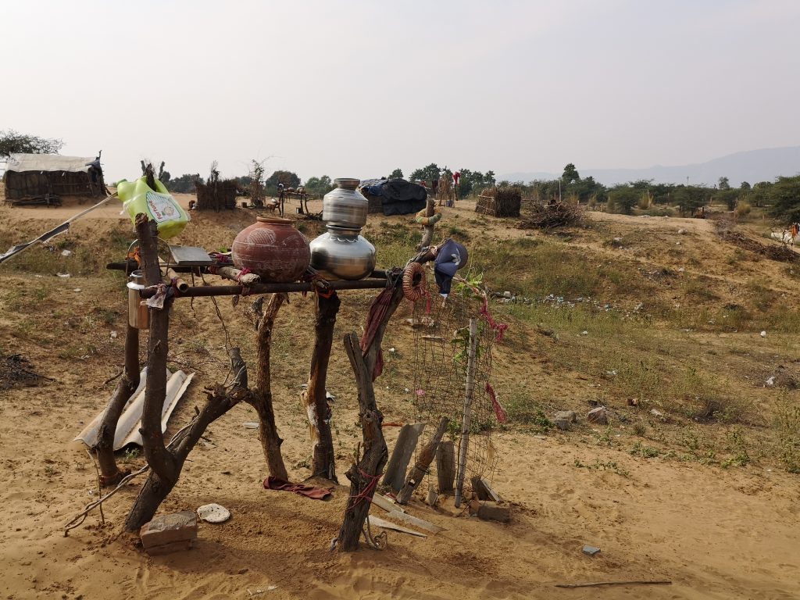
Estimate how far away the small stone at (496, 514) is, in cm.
469.5
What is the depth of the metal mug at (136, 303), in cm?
330.9
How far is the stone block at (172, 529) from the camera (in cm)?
360.2
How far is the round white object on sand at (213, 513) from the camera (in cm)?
416.4
